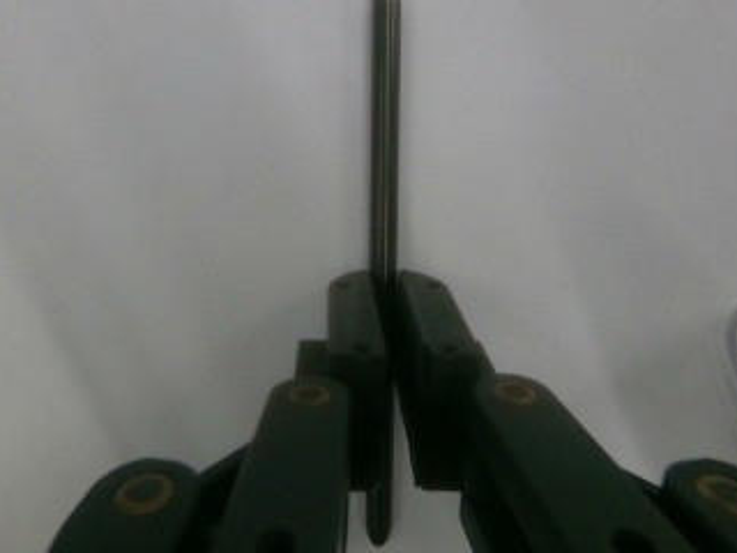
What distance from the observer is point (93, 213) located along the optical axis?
10.3 centimetres

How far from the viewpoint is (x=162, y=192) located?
0.339 ft

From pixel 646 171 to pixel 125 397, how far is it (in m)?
0.120

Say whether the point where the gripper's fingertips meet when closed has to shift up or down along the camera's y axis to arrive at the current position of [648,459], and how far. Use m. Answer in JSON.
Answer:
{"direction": "down", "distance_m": 0.032}

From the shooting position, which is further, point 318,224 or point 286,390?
point 318,224

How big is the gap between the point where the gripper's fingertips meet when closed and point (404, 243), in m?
0.017

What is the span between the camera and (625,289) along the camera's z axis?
0.351 feet

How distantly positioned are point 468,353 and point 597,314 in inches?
2.04

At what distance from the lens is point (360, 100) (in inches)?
4.07

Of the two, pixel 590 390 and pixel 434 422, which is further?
pixel 590 390

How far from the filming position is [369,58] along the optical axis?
0.337 ft

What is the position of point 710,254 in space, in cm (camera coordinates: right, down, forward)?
(7.0, -0.5, 10.7)

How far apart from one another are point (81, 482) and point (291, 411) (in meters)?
0.077

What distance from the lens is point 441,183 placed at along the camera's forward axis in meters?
0.105

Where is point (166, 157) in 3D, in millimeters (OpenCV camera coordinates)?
(-43, -25, 103)

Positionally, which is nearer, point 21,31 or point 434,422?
point 434,422

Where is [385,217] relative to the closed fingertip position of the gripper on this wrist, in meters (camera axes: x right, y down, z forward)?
(0.001, -0.019, -0.009)

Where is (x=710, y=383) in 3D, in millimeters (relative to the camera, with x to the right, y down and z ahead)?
(71, 22, 109)

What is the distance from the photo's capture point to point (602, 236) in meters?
0.106

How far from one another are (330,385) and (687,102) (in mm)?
94

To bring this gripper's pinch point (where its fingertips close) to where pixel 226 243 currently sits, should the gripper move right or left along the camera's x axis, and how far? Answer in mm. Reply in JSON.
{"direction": "left", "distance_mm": 32}

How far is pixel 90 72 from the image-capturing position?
0.101 metres

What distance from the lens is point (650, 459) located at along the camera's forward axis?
0.360 feet

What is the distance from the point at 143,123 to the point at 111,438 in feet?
0.226

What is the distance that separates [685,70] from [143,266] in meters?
0.119
